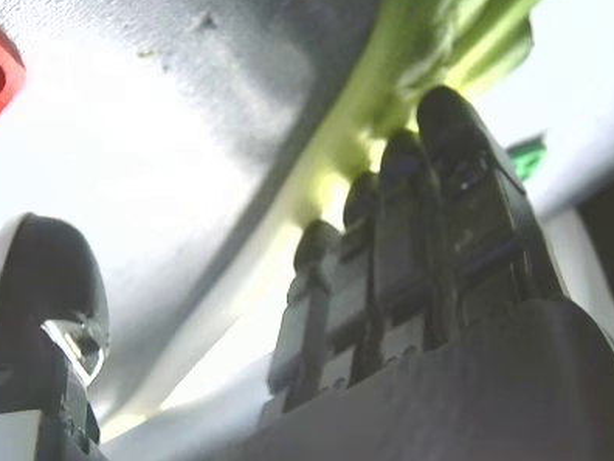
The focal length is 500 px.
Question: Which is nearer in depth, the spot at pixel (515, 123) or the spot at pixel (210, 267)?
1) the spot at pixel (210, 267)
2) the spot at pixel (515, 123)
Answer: 1) the spot at pixel (210, 267)

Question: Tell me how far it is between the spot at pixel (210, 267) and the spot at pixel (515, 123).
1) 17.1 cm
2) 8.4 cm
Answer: 1) 17.1 cm

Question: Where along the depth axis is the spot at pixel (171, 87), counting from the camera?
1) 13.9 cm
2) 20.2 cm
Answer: 1) 13.9 cm

